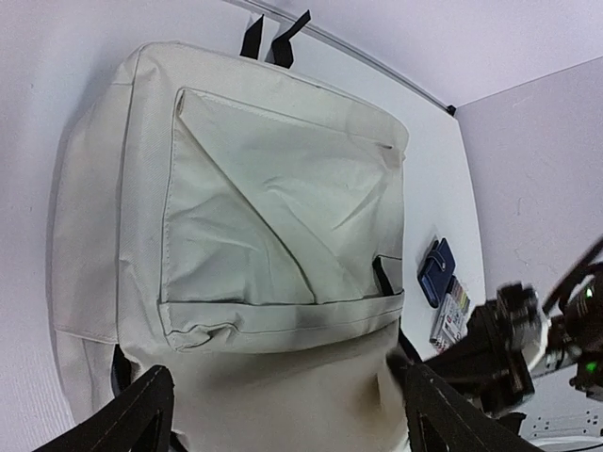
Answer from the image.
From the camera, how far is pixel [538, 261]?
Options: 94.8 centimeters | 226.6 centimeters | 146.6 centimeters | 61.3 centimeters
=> 61.3 centimeters
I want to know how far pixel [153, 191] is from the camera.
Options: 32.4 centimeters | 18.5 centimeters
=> 18.5 centimeters
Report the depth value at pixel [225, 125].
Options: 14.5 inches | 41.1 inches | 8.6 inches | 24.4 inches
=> 8.6 inches
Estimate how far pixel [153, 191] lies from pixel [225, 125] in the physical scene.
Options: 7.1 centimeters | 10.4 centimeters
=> 7.1 centimeters
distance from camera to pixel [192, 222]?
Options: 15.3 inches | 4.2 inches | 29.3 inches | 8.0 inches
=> 8.0 inches
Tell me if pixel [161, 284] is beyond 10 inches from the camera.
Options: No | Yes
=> No
